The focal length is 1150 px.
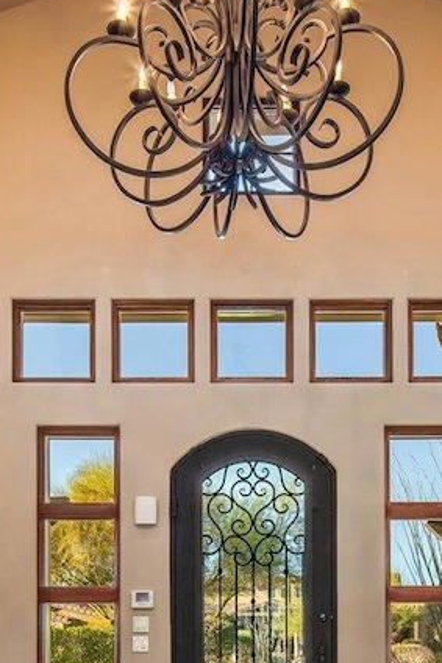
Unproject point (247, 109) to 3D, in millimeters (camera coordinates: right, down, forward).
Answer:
(105, -841, 4579)

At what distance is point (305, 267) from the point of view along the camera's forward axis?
8.32 m

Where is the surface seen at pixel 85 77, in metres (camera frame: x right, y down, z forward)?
(-0.97, -1.81, 8.66)

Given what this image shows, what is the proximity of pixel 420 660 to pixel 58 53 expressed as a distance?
16.5 feet

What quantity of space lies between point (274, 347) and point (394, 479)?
4.19 ft

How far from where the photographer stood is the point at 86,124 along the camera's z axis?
8711 millimetres

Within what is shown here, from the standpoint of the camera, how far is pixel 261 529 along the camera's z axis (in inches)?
316

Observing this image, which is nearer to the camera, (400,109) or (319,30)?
(319,30)

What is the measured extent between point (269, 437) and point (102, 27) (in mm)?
3191

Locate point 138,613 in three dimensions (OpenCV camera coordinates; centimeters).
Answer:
(-58, 195, 785)

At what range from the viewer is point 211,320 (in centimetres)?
829

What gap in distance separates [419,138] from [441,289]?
1.11m

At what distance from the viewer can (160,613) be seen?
7842mm

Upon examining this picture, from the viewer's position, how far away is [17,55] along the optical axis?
342 inches

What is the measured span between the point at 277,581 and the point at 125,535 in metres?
1.11

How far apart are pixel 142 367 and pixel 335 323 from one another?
55.5 inches

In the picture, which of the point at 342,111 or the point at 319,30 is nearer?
the point at 319,30

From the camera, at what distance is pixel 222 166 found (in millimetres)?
4880

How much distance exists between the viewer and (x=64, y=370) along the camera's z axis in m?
8.31

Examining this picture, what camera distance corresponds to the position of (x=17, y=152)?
856cm
